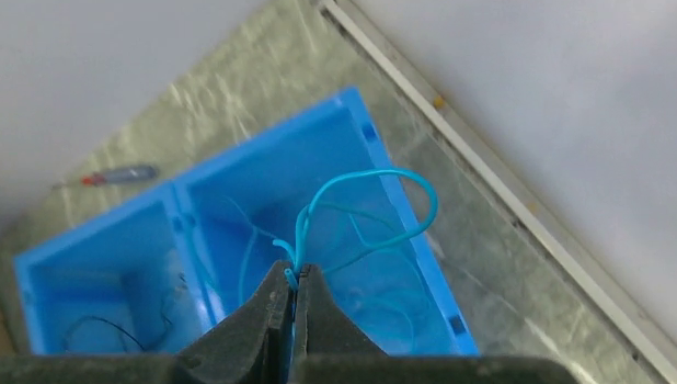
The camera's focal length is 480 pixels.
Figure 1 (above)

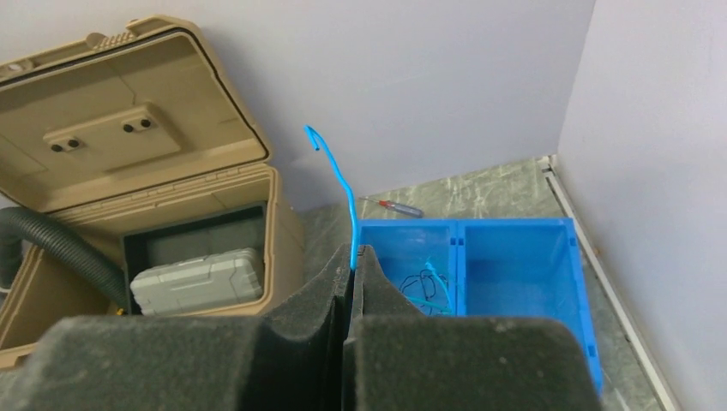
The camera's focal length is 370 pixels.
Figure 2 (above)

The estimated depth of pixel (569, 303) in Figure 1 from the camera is 0.375 m.
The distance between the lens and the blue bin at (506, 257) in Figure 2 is 0.579 m.
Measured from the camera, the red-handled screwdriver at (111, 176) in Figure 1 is 0.492 m away.
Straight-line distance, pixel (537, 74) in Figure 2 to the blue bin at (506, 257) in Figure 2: 0.277 m.
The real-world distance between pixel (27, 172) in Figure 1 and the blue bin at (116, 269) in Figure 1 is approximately 0.156 m.
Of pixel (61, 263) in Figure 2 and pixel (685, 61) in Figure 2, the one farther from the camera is pixel (61, 263) in Figure 2.
